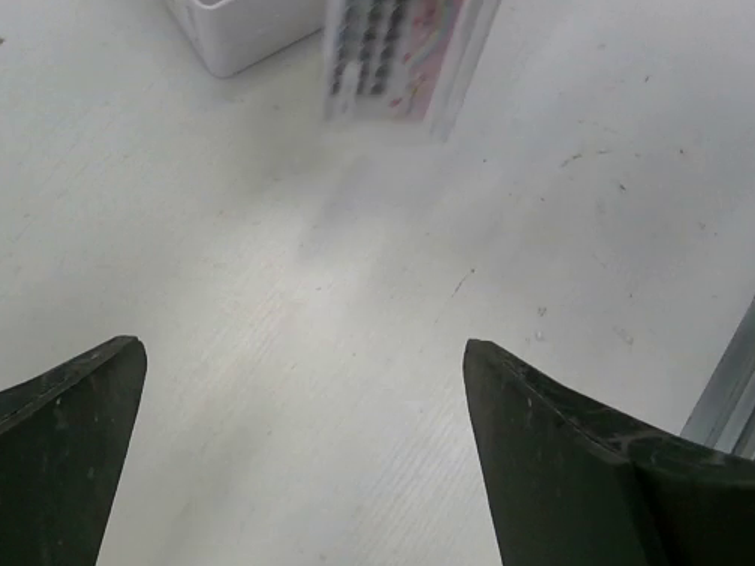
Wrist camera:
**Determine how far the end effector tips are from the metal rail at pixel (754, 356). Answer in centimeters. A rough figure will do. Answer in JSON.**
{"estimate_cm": 34}

